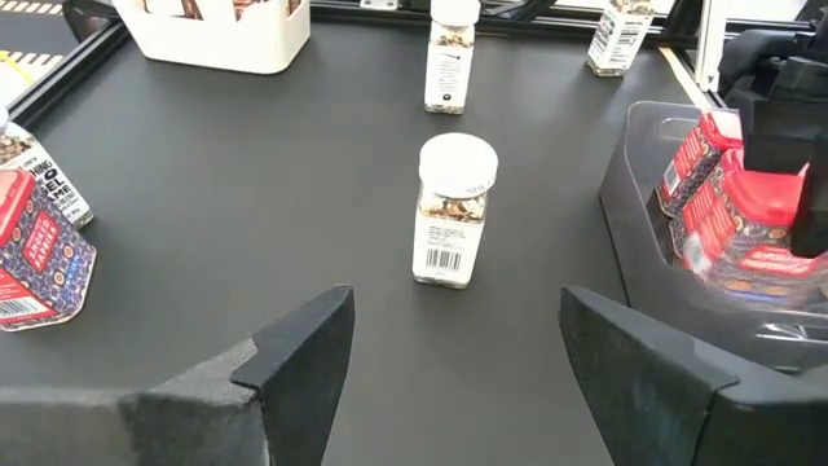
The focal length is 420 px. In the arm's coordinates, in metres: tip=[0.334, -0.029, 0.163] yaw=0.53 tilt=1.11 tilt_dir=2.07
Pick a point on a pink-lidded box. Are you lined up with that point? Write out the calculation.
Pink-lidded box: pixel (47, 254)
Going straight down, the gripper lands: below the image
Error right in the image ≈ -0.236 m
Error up in the image ≈ 0.109 m
Image right, in the arm's axes = (cos(yaw), sin(yaw)) = (cos(0.53), sin(0.53)) = (0.863, 0.506)
Image up, in the arm's axes = (-sin(yaw), cos(yaw)) = (-0.506, 0.863)
Move = error right × image right + error up × image up = -0.236 × (0.863, 0.506) + 0.109 × (-0.506, 0.863) = (-0.259, -0.025) m
New position = tip + move = (0.334, -0.029) + (-0.259, -0.025) = (0.075, -0.054) m
Distance to move = √((-0.259)² + (-0.025)²) = 0.260 m
Lined up (within 0.02 m)? 0.260 ≥ 0.02, so no
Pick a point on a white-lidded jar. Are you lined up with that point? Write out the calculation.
White-lidded jar: pixel (458, 157)
Going straight down, the gripper lands: below the image
Error right in the image ≈ 0.017 m
Error up in the image ≈ 0.140 m
Image right, in the arm's axes = (cos(yaw), sin(yaw)) = (cos(0.53), sin(0.53)) = (0.863, 0.506)
Image up, in the arm's axes = (-sin(yaw), cos(yaw)) = (-0.506, 0.863)
Move = error right × image right + error up × image up = 0.017 × (0.863, 0.506) + 0.140 × (-0.506, 0.863) = (-0.056, 0.129) m
New position = tip + move = (0.334, -0.029) + (-0.056, 0.129) = (0.278, 0.100) m
Distance to move = √((-0.056)² + 0.129²) = 0.141 m
Lined up (within 0.02 m)? 0.141 ≥ 0.02, so no
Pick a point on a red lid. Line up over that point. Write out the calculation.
Red lid: pixel (719, 123)
Going straight down, the gripper lands: below the image
Error right in the image ≈ 0.224 m
Error up in the image ≈ 0.219 m
Image right, in the arm's axes = (cos(yaw), sin(yaw)) = (cos(0.53), sin(0.53)) = (0.863, 0.506)
Image up, in the arm's axes = (-sin(yaw), cos(yaw)) = (-0.506, 0.863)
Move = error right × image right + error up × image up = 0.224 × (0.863, 0.506) + 0.219 × (-0.506, 0.863) = (0.082, 0.302) m
New position = tip + move = (0.334, -0.029) + (0.082, 0.302) = (0.416, 0.273) m
Distance to move = √(0.082² + 0.302²) = 0.313 m
Lined up before moving (within 0.02 m)? 0.313 ≥ 0.02, so no
